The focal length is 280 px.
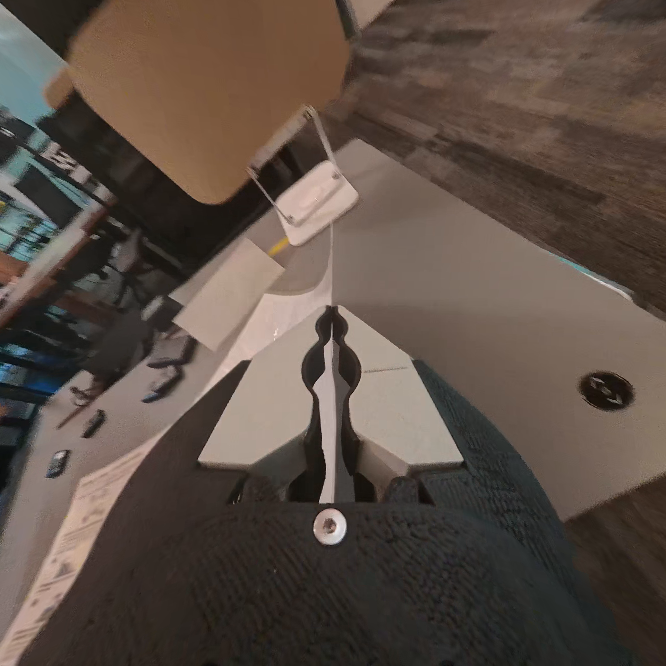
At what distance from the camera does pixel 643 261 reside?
0.848 m

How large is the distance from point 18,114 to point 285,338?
167.29 inches

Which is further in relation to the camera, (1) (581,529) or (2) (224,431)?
(1) (581,529)

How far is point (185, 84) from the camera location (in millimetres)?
364

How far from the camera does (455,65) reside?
1.837m

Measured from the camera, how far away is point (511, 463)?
65 mm

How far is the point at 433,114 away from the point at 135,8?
6.270 ft

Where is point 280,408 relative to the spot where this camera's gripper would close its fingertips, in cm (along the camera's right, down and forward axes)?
(-1.4, 3.5, -7.5)

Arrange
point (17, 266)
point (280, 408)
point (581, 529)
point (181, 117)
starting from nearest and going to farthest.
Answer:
point (280, 408), point (181, 117), point (581, 529), point (17, 266)

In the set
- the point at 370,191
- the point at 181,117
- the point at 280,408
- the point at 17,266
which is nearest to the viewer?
the point at 280,408

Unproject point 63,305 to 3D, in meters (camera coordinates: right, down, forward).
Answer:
(-2.426, -0.248, 2.517)

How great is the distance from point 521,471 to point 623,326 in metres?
0.296

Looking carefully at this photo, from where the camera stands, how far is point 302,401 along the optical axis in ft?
0.264

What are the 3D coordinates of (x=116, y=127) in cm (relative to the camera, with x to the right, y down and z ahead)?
(-27.7, -26.3, 35.8)

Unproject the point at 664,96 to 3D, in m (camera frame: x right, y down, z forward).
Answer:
(1.241, -0.886, 1.046)

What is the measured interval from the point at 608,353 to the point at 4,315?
2.619 m

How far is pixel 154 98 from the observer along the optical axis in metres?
0.357

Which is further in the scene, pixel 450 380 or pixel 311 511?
pixel 450 380

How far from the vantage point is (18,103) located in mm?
2536

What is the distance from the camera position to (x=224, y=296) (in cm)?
55.4

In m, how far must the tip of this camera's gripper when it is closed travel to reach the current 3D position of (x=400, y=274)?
0.287

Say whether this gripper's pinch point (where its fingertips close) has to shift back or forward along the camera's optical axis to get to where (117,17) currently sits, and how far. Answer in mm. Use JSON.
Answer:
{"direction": "forward", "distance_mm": 146}

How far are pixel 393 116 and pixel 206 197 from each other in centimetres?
203.2

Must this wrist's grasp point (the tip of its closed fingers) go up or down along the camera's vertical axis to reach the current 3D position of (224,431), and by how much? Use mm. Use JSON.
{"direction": "down", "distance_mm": 39}

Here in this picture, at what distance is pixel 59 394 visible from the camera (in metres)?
0.849

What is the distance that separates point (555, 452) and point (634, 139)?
1.459m

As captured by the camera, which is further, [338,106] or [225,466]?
[338,106]
